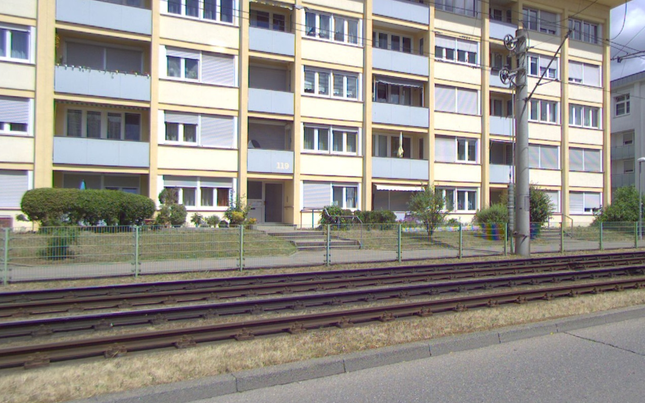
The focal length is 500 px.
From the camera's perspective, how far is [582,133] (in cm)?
3107

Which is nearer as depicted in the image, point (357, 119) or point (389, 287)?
point (389, 287)

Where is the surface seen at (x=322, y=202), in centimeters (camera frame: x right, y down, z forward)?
(2, 5, 2098)

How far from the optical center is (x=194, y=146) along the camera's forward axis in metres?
21.4

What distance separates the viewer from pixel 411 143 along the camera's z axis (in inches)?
1061

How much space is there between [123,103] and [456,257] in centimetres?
1472

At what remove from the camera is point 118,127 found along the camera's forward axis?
21.1 m

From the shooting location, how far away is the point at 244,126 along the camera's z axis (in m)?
22.1

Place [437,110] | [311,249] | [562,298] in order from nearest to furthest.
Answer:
1. [562,298]
2. [311,249]
3. [437,110]

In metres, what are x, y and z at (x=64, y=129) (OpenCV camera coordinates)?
(-10.45, -2.81, 20.48)

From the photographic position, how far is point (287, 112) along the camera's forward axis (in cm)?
2296

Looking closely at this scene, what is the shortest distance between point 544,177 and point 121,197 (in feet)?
77.7

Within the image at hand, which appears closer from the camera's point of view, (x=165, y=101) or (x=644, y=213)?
(x=165, y=101)

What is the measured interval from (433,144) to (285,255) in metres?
14.5

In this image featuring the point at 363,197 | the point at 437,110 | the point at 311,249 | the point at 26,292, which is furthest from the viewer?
the point at 437,110

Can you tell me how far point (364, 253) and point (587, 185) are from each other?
22.5 m

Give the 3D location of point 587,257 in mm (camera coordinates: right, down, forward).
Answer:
(8116, 1659, 14998)

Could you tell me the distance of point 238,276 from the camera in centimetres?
1115

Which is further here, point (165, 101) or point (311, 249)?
point (165, 101)

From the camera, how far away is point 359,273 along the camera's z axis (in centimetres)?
1093

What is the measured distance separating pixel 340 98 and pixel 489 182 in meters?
10.0

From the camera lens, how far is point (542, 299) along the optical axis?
27.8 ft

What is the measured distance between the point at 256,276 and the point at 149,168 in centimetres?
1106
